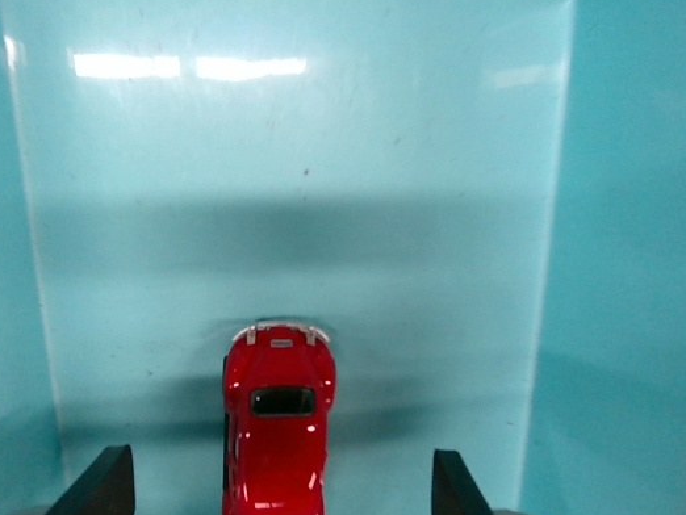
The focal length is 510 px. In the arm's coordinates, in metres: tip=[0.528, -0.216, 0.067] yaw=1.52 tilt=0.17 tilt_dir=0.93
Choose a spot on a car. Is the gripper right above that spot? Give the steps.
Car: pixel (279, 380)
Where the gripper would land: (281, 424)
Offset right in the picture ≈ 0.000 m
Offset up in the picture ≈ 0.017 m
Picture right, in the arm's axes = (cos(yaw), sin(yaw)) = (cos(1.52), sin(1.52)) = (0.051, 0.999)
Picture up, in the arm's axes = (-sin(yaw), cos(yaw)) = (-0.999, 0.051)
Move = offset right * picture right + offset up * picture up = 0.000 * (0.051, 0.999) + 0.017 * (-0.999, 0.051) = (-0.017, 0.001) m
New position = tip + move = (0.528, -0.216) + (-0.017, 0.001) = (0.511, -0.215) m
Length of the move = sqrt((-0.017)^2 + 0.001^2) = 0.017 m
Lined up (within 0.02 m)? 0.017 < 0.02, so yes
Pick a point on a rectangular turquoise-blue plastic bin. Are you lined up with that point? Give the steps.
Rectangular turquoise-blue plastic bin: pixel (465, 164)
Where the gripper would land: (281, 424)
Offset right in the picture ≈ 0.082 m
Offset up in the picture ≈ 0.094 m
Picture right, in the arm's axes = (cos(yaw), sin(yaw)) = (cos(1.52), sin(1.52)) = (0.051, 0.999)
Picture up, in the arm's axes = (-sin(yaw), cos(yaw)) = (-0.999, 0.051)
Move = offset right * picture right + offset up * picture up = 0.082 * (0.051, 0.999) + 0.094 * (-0.999, 0.051) = (-0.090, 0.087) m
New position = tip + move = (0.528, -0.216) + (-0.090, 0.087) = (0.438, -0.129) m
Length of the move = sqrt((-0.090)^2 + 0.087^2) = 0.125 m
Lined up (within 0.02 m)? 0.125 >= 0.02, so no
